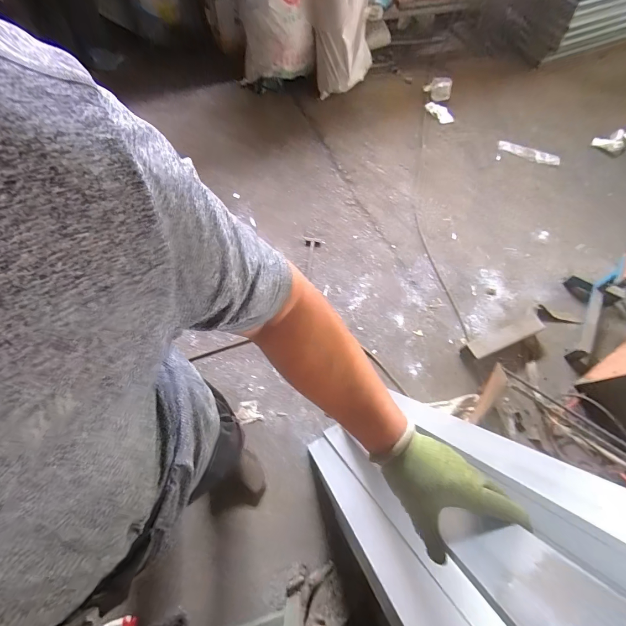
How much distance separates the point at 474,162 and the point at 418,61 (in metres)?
0.81

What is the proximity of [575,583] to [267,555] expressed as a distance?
3.784 feet

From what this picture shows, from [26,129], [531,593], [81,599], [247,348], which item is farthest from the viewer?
[247,348]

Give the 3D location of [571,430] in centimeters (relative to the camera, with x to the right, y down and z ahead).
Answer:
(98.3, 44.7, 125.8)

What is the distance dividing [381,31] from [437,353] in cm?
202.9

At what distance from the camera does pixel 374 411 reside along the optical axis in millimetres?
400

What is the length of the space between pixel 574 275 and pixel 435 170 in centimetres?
88.0

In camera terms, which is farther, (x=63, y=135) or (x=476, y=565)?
(x=476, y=565)

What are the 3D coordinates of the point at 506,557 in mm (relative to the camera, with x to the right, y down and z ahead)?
(189, 239, 323)

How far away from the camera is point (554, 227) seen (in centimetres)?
169.8

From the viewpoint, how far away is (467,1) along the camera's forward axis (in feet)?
5.75

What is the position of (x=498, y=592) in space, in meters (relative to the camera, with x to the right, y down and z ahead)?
(0.165, 0.248, 0.294)

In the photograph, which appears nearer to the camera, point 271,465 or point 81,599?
point 81,599

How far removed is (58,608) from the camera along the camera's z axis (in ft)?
0.97

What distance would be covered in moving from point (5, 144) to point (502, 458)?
0.70 metres

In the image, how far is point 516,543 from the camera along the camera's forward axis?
337 mm

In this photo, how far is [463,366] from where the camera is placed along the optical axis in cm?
138.6

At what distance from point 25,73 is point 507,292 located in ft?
5.81

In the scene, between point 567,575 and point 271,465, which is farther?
point 271,465

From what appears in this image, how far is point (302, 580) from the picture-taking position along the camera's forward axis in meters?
1.10

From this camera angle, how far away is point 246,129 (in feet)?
6.76

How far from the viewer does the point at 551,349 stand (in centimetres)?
142.4

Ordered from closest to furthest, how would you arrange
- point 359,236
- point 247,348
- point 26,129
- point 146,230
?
point 26,129 < point 146,230 < point 247,348 < point 359,236
